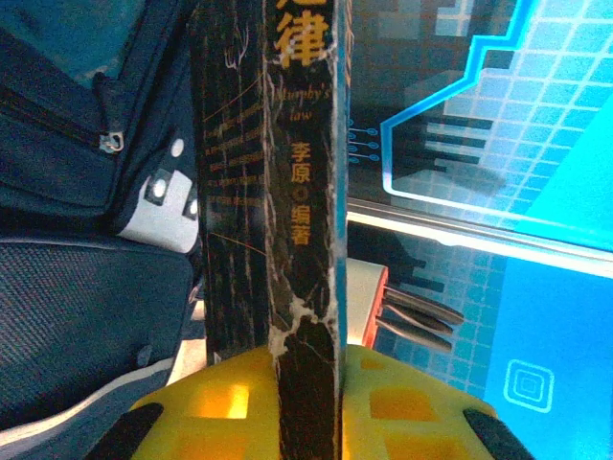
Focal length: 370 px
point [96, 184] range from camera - 8.3 inches
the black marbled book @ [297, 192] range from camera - 2.5 inches
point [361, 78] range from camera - 19.9 inches
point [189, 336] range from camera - 16.9 inches
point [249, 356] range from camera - 3.2 inches
